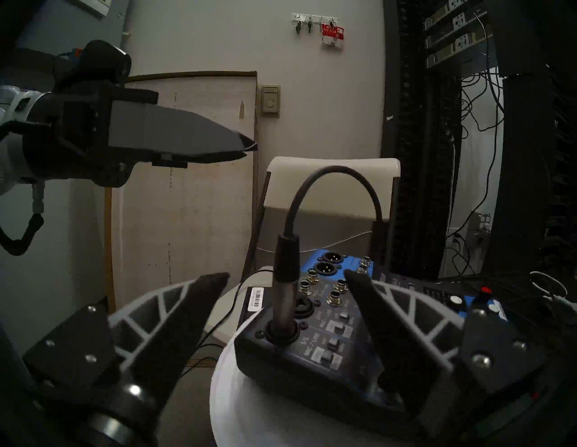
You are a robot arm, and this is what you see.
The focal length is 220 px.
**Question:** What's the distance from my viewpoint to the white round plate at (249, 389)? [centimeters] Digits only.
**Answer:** 14.2

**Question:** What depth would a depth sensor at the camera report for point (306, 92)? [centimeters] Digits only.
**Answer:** 95.2

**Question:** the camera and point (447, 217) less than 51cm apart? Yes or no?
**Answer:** no

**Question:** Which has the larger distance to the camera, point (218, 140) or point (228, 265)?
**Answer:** point (228, 265)

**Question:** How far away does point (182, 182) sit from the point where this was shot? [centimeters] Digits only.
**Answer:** 86.0

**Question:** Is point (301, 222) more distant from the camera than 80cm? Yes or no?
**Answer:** yes

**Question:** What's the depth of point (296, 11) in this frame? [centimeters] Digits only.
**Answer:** 86.0

